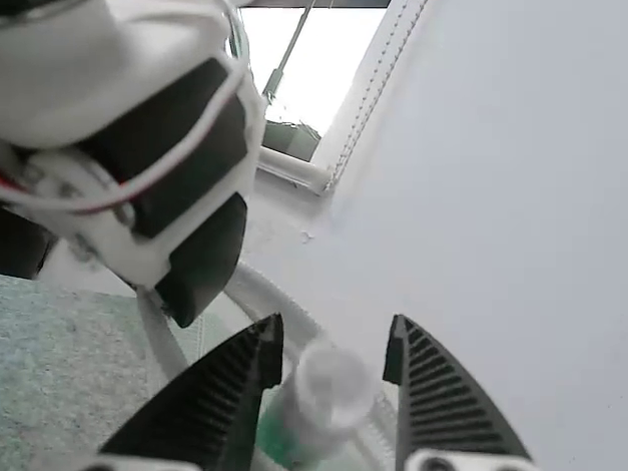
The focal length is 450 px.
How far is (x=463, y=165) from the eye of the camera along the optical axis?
1.540ft

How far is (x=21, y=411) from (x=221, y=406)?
0.305 meters

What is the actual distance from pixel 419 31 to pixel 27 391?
0.552 m

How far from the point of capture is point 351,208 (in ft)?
1.743

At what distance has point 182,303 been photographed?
0.124 metres

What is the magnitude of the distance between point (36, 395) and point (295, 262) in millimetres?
293

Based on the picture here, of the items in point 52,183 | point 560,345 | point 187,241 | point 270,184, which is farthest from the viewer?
point 270,184

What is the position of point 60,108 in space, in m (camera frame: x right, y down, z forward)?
(-0.045, -0.022, 0.081)

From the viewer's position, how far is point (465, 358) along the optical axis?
1.337 feet

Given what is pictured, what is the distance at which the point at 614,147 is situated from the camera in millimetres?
393

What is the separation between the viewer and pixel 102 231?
0.090 m

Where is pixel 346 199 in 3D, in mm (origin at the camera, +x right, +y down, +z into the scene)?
(39, -43, 541)

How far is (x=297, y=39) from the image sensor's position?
2.910 ft

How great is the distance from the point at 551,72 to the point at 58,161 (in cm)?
48.5

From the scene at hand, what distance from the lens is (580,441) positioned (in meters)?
0.342

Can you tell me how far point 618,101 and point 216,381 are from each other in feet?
1.480

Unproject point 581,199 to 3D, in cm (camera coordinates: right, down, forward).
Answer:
(23.6, -3.1, 39.5)

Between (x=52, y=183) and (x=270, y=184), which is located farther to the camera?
(x=270, y=184)

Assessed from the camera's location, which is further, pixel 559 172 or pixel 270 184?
pixel 270 184

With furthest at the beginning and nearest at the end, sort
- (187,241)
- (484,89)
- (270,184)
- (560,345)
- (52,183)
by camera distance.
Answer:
(270,184), (484,89), (560,345), (187,241), (52,183)

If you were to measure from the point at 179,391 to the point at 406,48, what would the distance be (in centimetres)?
56.1

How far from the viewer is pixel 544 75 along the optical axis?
45.1 cm

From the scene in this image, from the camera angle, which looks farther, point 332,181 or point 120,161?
point 332,181
